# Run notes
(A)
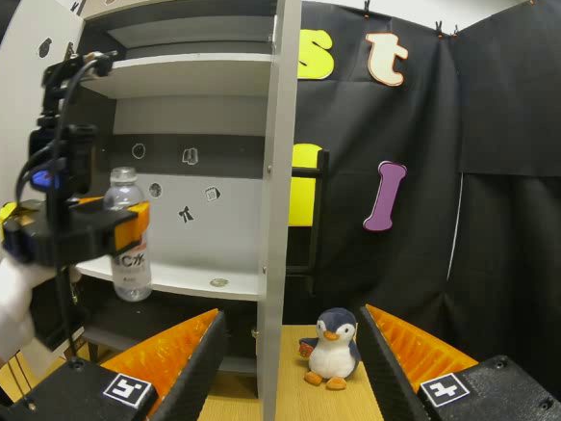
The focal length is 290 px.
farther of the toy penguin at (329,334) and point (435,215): point (435,215)
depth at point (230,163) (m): 0.641
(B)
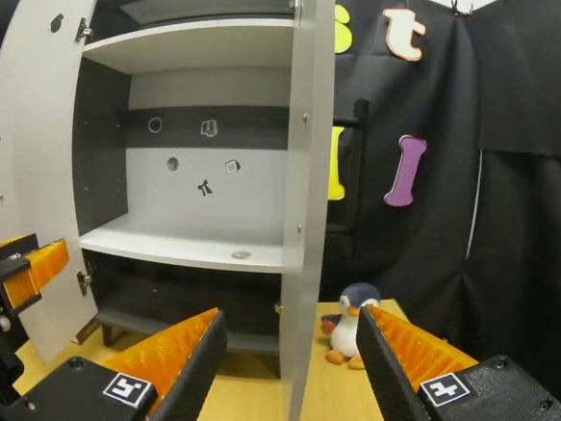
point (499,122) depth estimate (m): 0.837
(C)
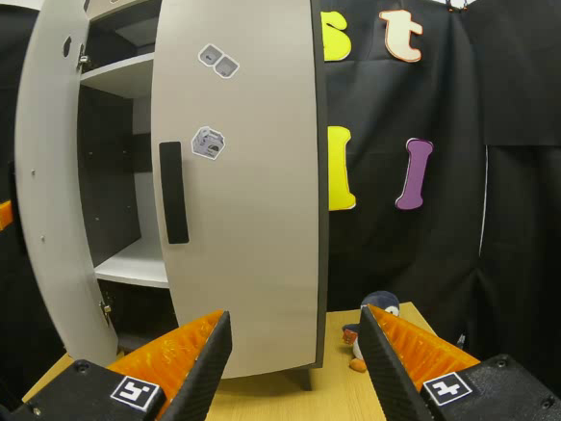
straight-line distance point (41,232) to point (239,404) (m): 0.544
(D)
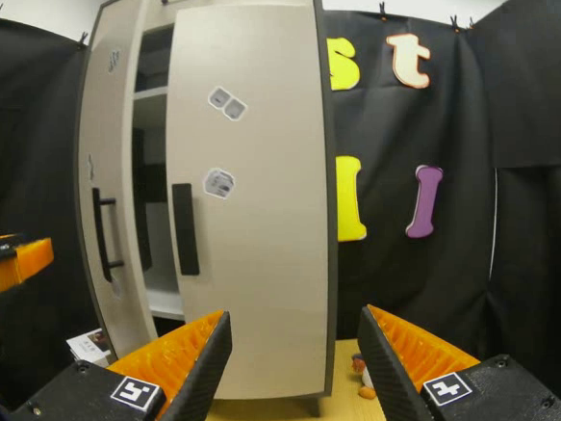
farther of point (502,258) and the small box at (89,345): point (502,258)
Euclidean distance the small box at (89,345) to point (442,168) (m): 1.390
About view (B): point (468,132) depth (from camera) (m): 0.957
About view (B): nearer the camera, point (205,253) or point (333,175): point (205,253)
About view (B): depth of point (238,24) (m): 0.361
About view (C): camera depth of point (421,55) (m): 0.887
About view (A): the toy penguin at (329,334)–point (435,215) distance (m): 0.796
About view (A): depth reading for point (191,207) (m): 0.652
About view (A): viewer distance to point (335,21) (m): 0.920
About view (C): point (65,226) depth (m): 0.421
